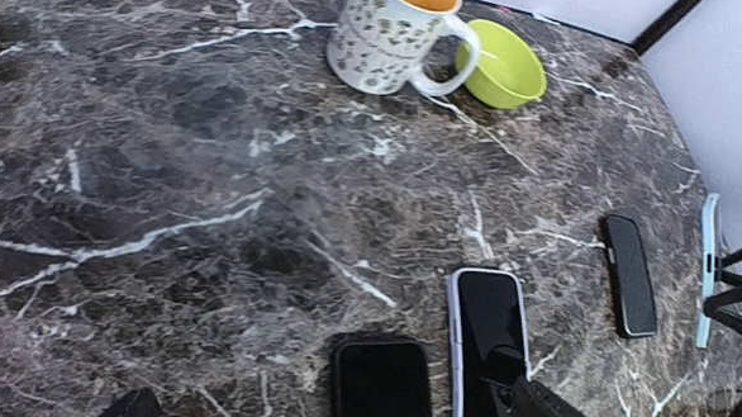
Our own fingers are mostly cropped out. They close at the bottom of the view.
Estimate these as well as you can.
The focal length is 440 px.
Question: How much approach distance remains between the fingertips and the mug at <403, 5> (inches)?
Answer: 11.0 in

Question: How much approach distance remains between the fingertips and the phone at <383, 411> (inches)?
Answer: 5.0 in

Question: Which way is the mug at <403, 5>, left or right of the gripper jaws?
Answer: right

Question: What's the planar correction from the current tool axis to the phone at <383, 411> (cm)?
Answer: right 3.7 cm, down 17.2 cm

